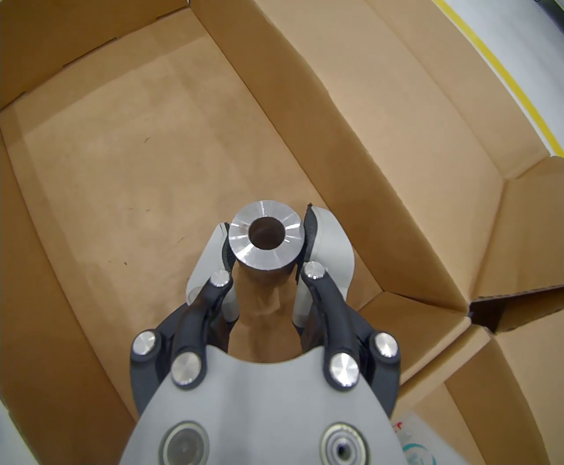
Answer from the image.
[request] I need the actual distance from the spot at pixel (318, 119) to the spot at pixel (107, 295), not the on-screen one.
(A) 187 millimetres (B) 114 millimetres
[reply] (A) 187 millimetres
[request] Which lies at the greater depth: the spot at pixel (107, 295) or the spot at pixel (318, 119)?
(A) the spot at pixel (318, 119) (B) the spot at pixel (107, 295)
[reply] (B) the spot at pixel (107, 295)
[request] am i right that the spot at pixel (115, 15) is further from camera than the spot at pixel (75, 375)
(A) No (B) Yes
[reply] (B) Yes
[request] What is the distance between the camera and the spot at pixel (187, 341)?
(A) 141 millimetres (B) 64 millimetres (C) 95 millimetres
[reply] (B) 64 millimetres
